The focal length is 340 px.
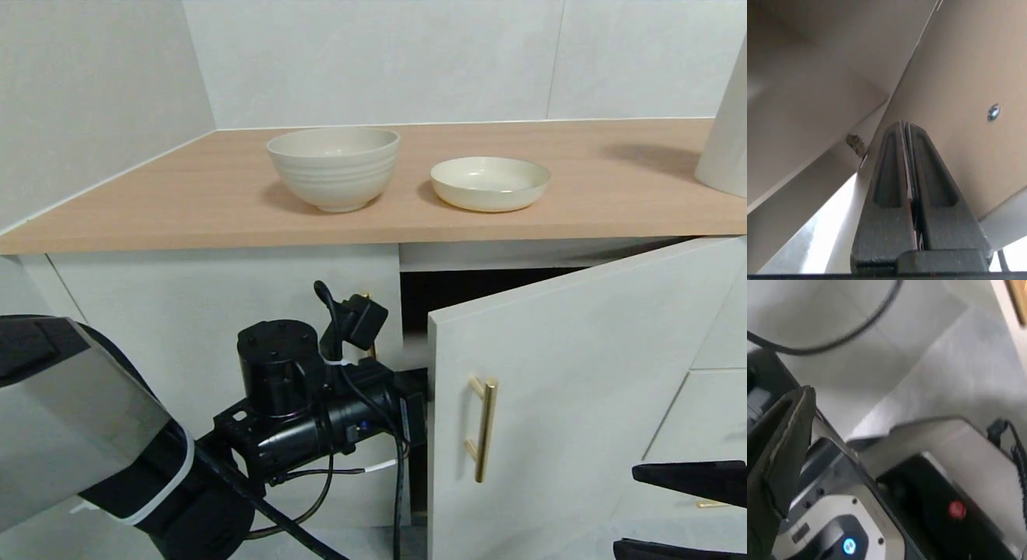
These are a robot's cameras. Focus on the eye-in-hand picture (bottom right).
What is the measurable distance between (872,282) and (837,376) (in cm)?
25.2

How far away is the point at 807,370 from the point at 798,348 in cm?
6.5

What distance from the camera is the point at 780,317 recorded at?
69.7 centimetres

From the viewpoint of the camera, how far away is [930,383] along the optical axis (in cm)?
97.4

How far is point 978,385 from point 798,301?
0.481m

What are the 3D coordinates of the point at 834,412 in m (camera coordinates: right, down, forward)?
(-0.139, -0.021, 0.950)

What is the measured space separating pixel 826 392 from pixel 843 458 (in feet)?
1.556

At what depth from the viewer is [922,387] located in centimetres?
98.4

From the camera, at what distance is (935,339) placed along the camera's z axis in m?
0.933

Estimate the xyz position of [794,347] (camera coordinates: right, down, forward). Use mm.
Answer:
(-196, -156, 753)

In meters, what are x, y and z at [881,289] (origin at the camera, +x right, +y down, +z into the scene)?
(-0.010, -0.289, 0.754)

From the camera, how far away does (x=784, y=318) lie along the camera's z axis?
2.303 ft

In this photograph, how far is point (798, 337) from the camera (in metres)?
0.743

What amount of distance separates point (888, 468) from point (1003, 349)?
47.2 centimetres

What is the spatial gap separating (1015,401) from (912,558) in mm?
560

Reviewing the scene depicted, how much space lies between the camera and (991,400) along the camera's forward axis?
2.798ft

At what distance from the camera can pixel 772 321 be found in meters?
0.697

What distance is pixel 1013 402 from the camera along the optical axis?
819 millimetres
